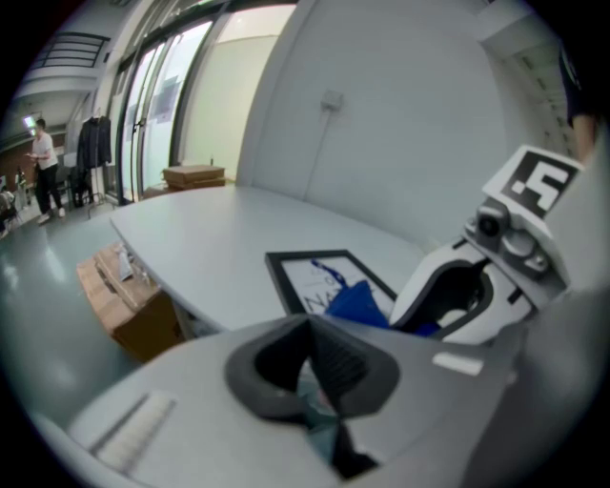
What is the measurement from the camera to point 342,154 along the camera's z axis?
1.892 ft

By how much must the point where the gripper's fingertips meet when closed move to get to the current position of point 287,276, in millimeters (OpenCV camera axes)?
(-29, -16, 49)

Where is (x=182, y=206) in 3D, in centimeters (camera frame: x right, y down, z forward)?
(-29.9, -9.2, 28.1)

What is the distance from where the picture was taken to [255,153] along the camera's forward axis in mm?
613

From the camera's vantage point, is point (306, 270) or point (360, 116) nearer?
point (306, 270)

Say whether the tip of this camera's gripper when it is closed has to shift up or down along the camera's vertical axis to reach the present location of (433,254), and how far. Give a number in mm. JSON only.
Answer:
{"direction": "up", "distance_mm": 44}

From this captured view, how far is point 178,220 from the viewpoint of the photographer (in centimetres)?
22.2

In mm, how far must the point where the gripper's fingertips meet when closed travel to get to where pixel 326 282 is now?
68

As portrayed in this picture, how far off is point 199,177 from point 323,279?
2.261 ft

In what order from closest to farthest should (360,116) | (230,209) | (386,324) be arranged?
(386,324) → (230,209) → (360,116)

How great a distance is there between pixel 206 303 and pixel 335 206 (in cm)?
65.2

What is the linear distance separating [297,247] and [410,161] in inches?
27.11

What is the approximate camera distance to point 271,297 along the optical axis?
5.58 inches

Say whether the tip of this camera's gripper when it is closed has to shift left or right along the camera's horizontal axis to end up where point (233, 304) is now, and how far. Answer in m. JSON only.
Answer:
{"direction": "left", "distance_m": 0.077}

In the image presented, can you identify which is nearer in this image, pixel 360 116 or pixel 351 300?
pixel 351 300

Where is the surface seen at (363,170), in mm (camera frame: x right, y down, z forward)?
(263, -336, 586)

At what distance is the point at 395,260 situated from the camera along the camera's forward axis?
32.1 centimetres

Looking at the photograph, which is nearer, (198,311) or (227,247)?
(198,311)

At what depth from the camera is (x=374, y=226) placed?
67.8 centimetres

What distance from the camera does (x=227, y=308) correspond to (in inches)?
4.59

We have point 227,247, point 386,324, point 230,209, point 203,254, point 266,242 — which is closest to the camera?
point 386,324

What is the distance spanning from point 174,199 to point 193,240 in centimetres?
25.6

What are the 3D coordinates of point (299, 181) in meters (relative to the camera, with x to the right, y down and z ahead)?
(-0.029, -0.299, 0.654)

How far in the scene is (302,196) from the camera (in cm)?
68.1

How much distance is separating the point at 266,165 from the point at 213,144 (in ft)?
2.518

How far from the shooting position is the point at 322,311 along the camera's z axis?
0.133 meters

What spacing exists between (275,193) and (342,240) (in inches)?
19.36
